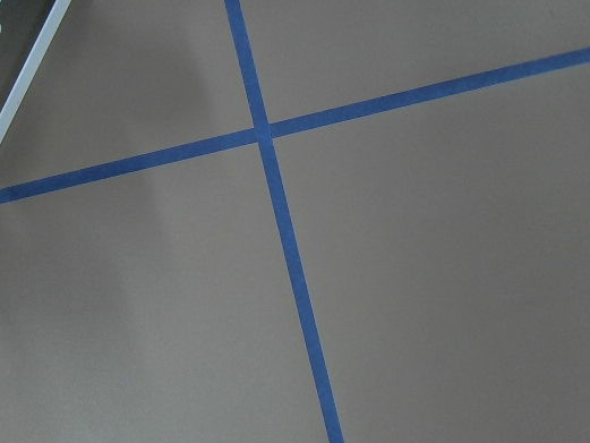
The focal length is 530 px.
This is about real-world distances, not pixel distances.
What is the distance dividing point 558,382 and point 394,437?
13.1cm

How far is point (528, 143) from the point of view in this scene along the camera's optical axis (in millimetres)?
392

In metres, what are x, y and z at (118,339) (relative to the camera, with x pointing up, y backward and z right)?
(-0.090, -0.401, -0.135)

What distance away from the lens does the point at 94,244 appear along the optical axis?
1.307 feet

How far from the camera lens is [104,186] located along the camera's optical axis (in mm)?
397

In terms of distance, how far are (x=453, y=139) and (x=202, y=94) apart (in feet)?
0.62

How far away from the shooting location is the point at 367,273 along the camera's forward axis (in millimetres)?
396

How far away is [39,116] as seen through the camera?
0.40 metres

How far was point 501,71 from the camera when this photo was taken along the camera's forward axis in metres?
0.39

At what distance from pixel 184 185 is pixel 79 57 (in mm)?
122

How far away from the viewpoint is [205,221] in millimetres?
397

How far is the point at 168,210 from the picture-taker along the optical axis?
39.7cm

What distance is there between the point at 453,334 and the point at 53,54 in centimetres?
36.5

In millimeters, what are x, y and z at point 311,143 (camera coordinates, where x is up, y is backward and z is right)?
(58, -394, 13)

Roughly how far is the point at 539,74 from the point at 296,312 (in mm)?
251

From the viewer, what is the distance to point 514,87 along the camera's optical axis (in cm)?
39.1

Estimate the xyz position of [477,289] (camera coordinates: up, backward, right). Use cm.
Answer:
(-5.1, -39.5, 13.7)

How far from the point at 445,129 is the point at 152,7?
0.23 meters
